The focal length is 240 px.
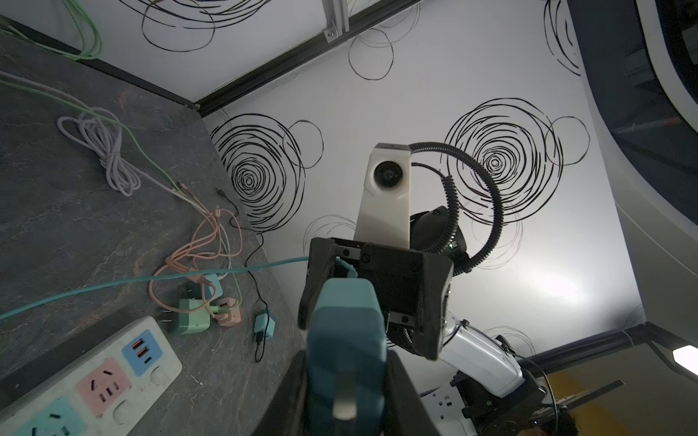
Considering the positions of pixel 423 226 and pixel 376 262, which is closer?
pixel 376 262

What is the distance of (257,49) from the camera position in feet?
1.89

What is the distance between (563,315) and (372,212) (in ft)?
2.77

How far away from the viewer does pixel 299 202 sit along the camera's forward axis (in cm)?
71.1

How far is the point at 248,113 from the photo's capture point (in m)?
0.69

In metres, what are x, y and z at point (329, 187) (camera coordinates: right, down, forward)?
(-0.050, -0.092, 0.701)

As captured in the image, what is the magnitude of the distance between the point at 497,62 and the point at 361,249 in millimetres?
709

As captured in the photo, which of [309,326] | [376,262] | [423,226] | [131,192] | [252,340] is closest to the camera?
[309,326]

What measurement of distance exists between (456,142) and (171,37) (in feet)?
2.20

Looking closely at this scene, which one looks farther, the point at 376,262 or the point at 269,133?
the point at 269,133

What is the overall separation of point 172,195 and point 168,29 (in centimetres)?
27.4

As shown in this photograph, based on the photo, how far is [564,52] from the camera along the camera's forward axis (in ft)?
2.04

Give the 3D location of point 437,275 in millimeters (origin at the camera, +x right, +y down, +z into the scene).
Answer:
(60, 33, 162)

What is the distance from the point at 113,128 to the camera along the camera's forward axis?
370 millimetres

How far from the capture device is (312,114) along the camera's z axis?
67.6cm

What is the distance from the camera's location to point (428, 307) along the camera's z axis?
0.14m

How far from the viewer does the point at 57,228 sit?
0.26 metres

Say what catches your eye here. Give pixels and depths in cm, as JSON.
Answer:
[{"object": "metal blade", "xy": [343, 392], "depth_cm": 7.5}]
